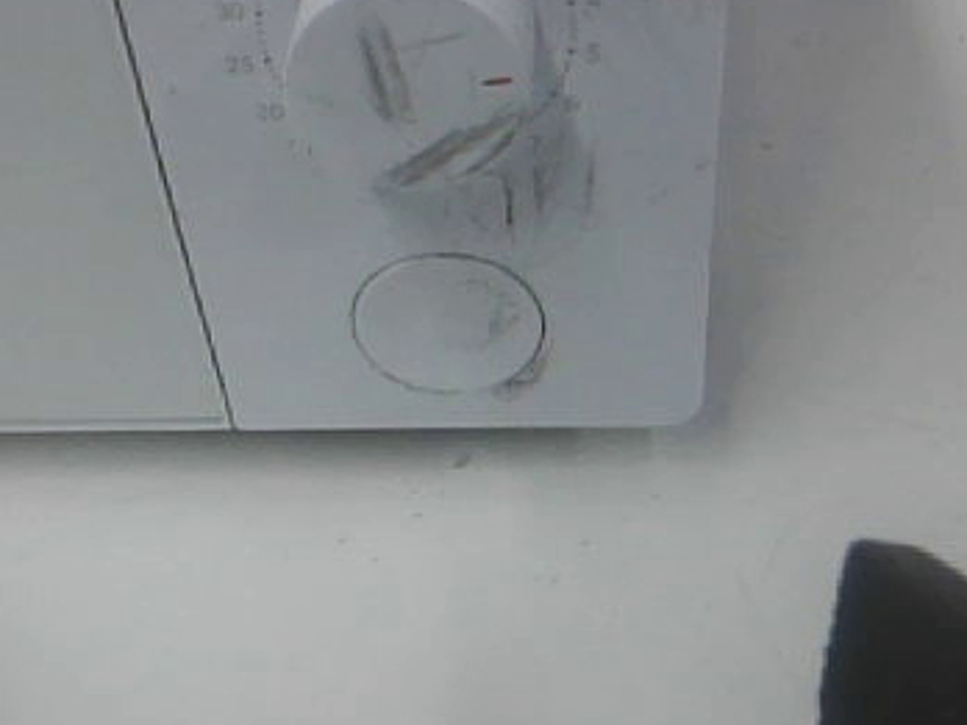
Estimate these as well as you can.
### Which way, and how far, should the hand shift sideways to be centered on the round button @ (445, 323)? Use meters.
To line the gripper up with the round button @ (445, 323), it needs to move 0.011 m right.

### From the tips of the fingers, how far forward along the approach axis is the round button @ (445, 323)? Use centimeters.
Counting only the direction the gripper points, the round button @ (445, 323) is ahead of the jaw tips by 13.5 cm.

